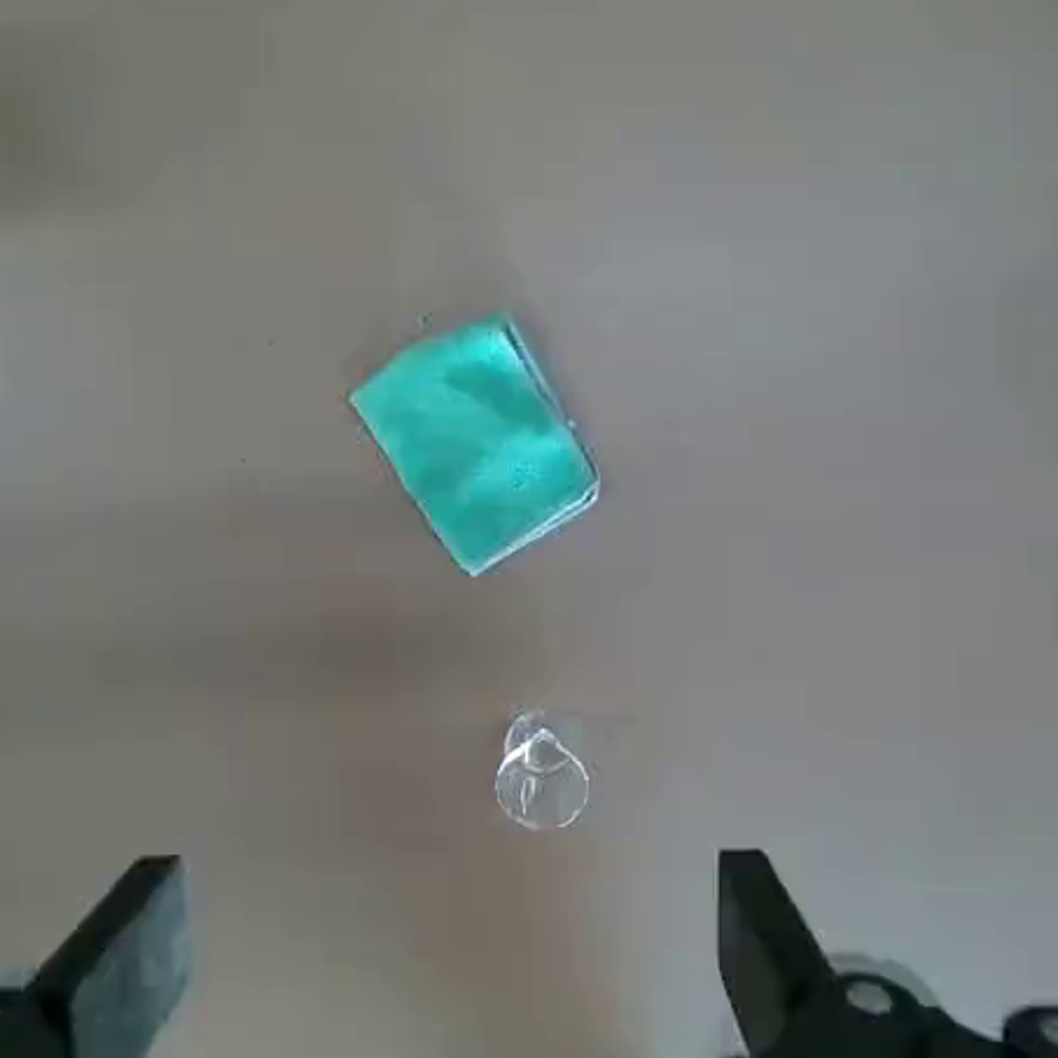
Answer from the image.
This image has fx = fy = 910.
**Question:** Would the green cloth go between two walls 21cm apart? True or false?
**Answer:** true

